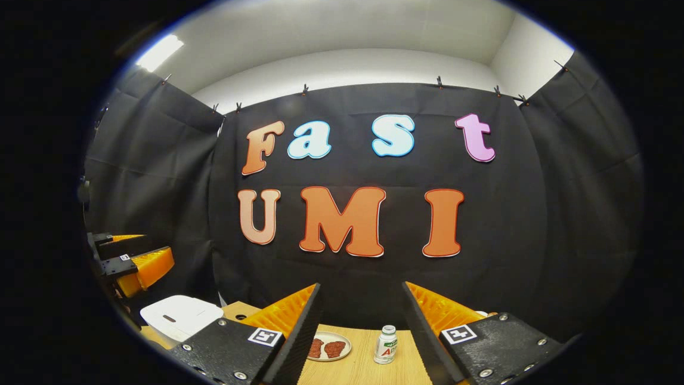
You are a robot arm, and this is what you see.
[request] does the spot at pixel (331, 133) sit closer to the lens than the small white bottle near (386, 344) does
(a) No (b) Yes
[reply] (a)
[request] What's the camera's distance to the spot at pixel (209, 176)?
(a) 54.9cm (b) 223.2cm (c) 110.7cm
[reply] (c)
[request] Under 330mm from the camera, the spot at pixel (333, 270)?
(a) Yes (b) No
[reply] (b)
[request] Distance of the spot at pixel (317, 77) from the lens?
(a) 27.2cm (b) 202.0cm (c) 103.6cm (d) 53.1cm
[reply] (c)
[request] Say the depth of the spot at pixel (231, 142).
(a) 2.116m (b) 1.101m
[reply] (b)
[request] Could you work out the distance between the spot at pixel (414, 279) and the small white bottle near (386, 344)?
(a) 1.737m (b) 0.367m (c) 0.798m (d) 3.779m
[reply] (b)
